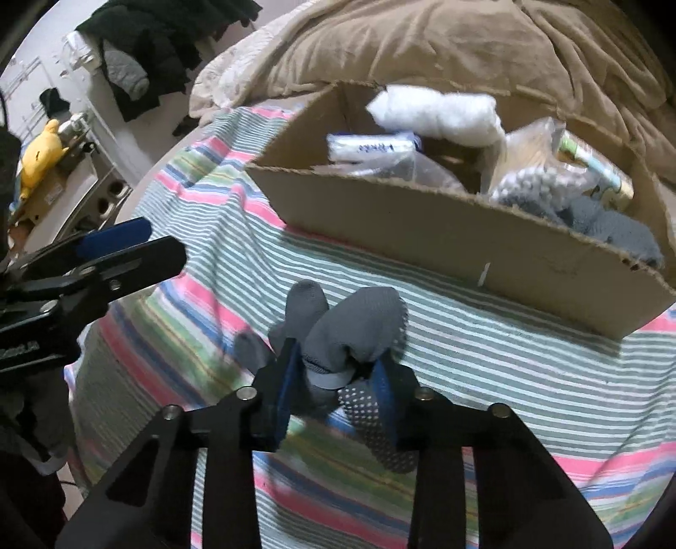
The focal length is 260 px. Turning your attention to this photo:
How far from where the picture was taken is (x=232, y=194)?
8.21 inches

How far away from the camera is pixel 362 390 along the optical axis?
0.349ft

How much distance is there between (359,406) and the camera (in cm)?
10.4

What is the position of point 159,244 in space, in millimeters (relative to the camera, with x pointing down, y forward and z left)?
(-14, 93, 75)

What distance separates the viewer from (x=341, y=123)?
7.90 inches

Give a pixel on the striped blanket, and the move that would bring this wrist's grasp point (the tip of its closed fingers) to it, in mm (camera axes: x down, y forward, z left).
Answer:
(486, 371), offset (11, -21, -75)

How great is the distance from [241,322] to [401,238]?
0.12 metres

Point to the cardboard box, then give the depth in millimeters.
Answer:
(464, 236), 100 millimeters

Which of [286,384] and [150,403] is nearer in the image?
[286,384]

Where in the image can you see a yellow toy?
[37,160]

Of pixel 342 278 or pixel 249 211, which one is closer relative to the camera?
pixel 342 278

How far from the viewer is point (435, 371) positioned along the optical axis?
117mm

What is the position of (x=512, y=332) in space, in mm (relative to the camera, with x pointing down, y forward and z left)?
(30, 112, -94)

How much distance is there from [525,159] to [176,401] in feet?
0.85

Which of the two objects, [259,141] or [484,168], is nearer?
[484,168]

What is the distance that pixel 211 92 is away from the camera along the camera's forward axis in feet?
1.77

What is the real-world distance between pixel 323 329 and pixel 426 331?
0.06 meters

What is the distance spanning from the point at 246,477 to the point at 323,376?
0.06 meters

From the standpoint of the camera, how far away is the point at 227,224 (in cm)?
18.9

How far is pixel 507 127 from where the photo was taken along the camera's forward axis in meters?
0.13
